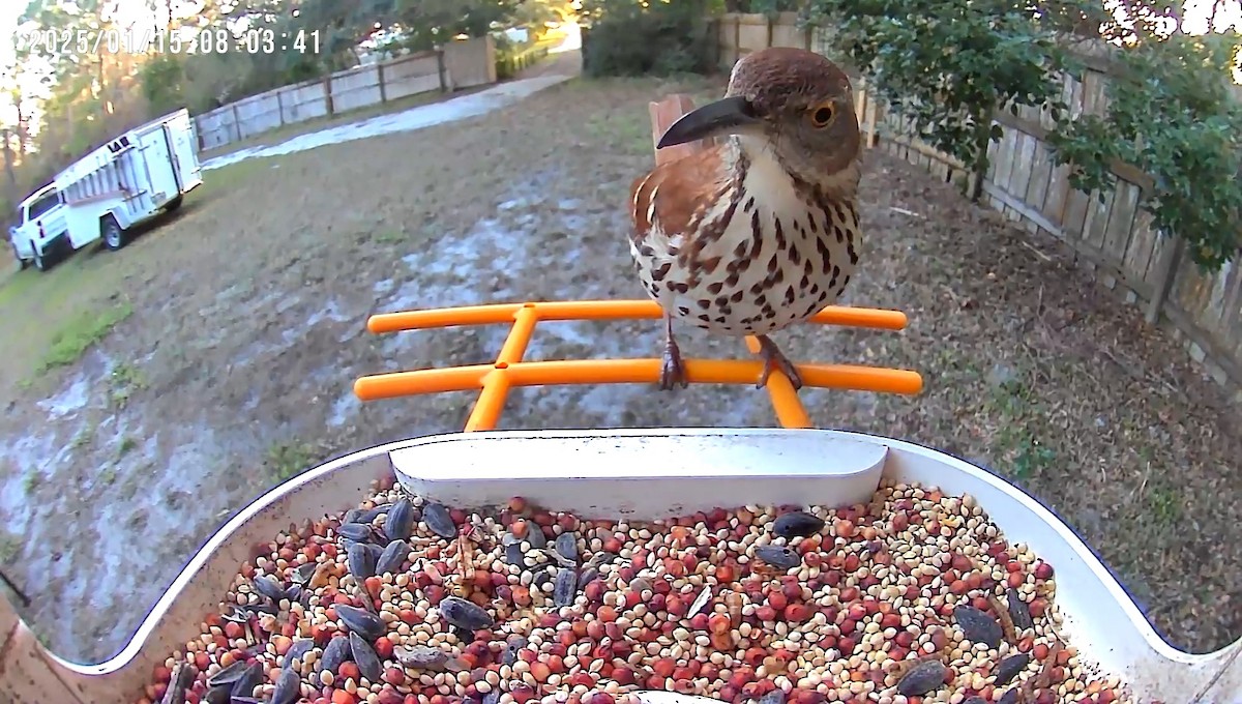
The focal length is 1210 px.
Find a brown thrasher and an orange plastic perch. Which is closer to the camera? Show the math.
Brown thrasher: pixel (753, 206), depth ≈ 38.1 cm
Orange plastic perch: pixel (613, 370), depth ≈ 43.4 cm
Comparison: 38.1 < 43.4
Closer to the camera: brown thrasher
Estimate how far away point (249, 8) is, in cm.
51.2
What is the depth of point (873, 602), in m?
0.362
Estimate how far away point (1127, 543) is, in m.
0.585
